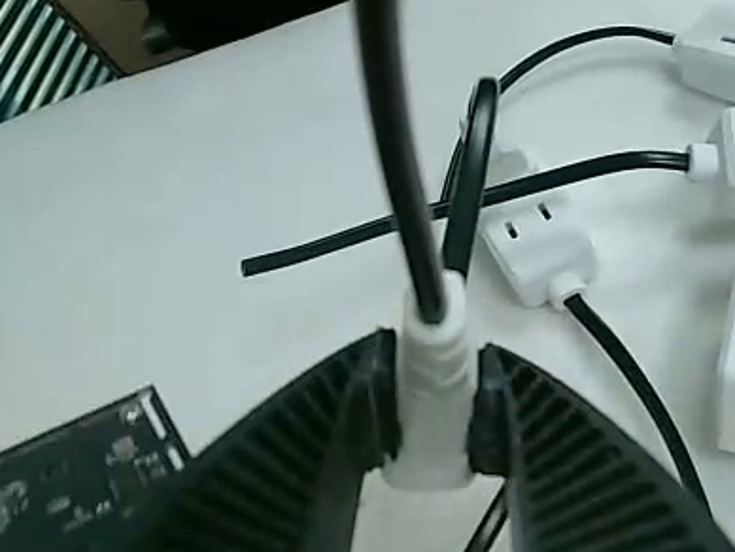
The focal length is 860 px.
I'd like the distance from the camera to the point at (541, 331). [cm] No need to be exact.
Depth: 26 cm.
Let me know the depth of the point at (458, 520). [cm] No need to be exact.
About 24 cm.
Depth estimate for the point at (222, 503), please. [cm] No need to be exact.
I'd estimate 10 cm.
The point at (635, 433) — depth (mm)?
Around 232 mm.
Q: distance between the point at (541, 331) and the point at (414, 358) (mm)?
I get 151 mm.
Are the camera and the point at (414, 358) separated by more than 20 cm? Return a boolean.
false
